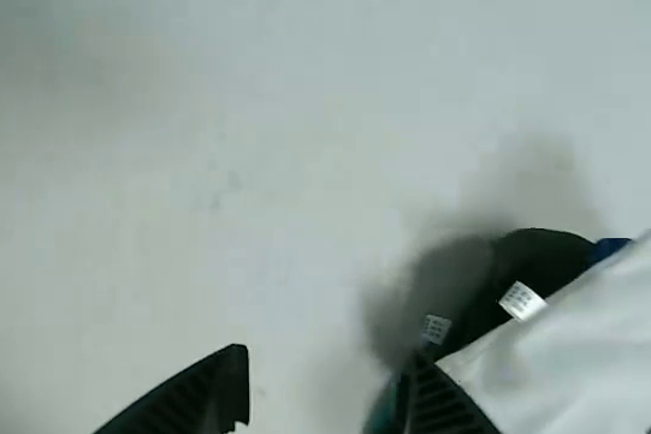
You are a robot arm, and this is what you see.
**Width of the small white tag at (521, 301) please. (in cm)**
1.5

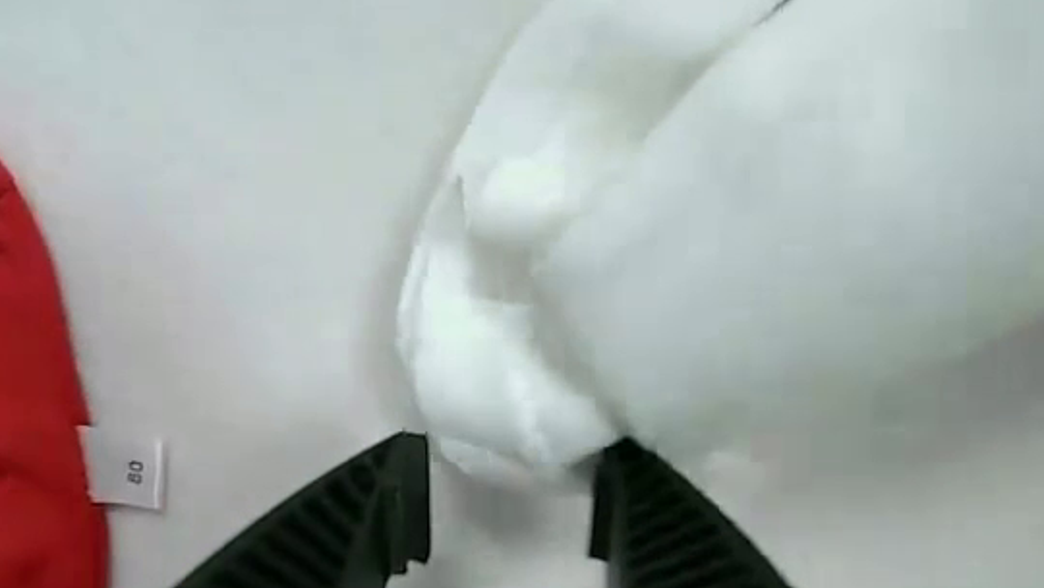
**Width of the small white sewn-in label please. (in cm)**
1.6

